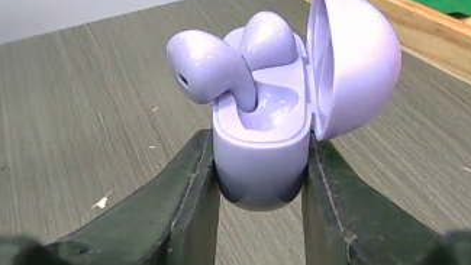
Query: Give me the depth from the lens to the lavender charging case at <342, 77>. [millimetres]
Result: about 106 millimetres
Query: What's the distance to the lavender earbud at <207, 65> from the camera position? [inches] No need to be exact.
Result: about 4 inches
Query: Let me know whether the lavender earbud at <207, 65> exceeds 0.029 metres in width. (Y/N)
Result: N
